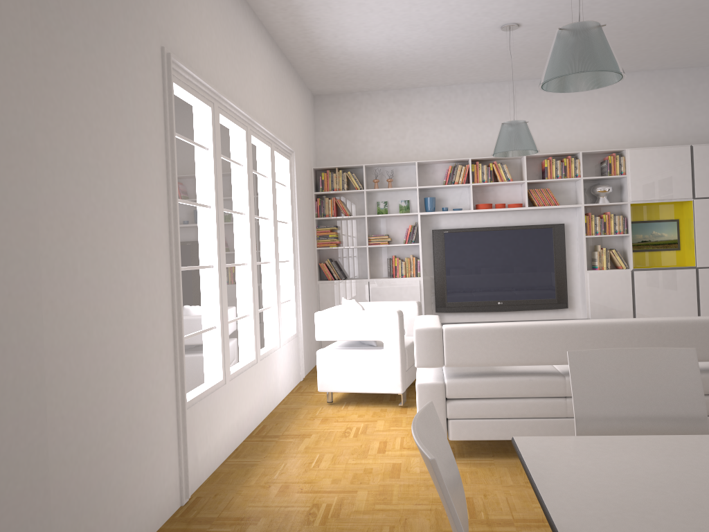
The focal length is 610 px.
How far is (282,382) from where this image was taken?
5822 mm

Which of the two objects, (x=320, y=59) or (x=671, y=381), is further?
(x=320, y=59)

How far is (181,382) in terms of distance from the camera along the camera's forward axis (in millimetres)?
3399

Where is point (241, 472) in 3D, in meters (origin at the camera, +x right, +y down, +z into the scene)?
(-0.71, 1.38, 3.87)

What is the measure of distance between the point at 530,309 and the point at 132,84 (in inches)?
237

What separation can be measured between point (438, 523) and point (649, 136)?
21.2ft

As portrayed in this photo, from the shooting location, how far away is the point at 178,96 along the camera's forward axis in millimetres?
3713

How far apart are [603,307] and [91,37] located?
6.57 metres

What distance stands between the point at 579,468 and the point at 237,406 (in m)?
3.16

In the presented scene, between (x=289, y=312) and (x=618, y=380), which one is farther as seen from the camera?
(x=289, y=312)

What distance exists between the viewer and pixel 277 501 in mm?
3370

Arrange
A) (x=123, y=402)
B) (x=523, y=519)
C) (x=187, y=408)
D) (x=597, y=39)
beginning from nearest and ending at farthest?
(x=123, y=402), (x=523, y=519), (x=597, y=39), (x=187, y=408)

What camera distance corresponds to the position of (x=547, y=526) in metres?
2.93

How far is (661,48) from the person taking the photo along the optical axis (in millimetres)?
6905

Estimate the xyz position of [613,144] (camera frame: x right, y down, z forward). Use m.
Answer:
(3.30, -1.39, 7.83)

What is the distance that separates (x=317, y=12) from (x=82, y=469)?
4310 millimetres

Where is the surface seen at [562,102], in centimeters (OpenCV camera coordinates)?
(268, -193, 790)

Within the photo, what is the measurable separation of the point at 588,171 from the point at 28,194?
23.5 ft

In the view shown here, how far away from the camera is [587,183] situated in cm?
778

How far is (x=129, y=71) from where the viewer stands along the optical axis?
2986mm

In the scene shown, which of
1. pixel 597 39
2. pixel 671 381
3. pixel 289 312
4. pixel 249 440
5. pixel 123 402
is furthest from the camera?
pixel 289 312

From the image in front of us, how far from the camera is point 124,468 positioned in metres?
2.78
